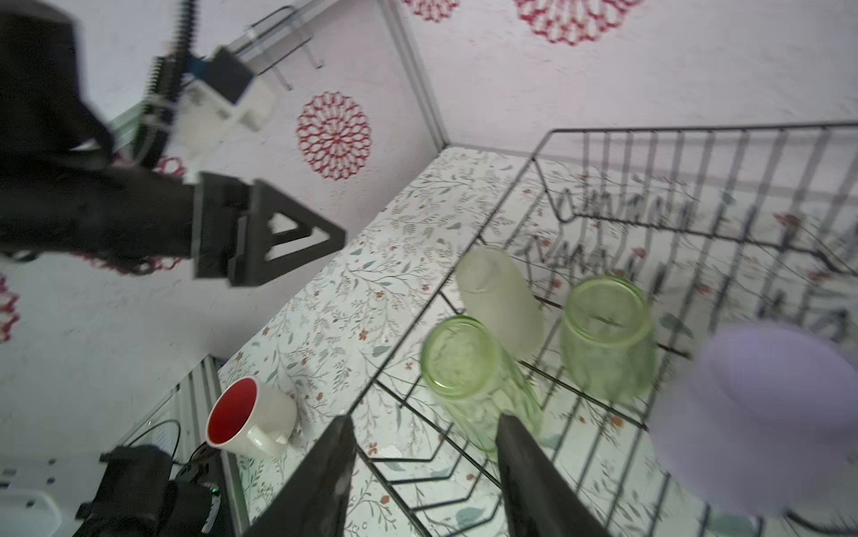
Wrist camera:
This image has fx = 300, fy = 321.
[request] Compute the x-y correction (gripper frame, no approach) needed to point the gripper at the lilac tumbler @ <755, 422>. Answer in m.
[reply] Right: 0.161 m; down: 0.043 m
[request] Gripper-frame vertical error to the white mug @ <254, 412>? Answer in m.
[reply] Down: 0.247 m
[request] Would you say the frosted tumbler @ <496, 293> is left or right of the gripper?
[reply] Right
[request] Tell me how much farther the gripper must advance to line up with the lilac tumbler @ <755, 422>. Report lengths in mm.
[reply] Around 33 mm
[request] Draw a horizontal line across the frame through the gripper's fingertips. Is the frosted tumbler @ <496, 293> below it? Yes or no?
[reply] No
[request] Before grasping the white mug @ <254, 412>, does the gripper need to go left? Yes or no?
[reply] Yes
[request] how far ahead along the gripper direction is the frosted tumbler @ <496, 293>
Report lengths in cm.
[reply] Around 17.4 cm
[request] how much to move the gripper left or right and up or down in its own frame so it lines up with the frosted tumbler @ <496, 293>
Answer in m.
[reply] Right: 0.068 m; down: 0.063 m
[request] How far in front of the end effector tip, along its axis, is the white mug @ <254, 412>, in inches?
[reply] Around 7.9 in
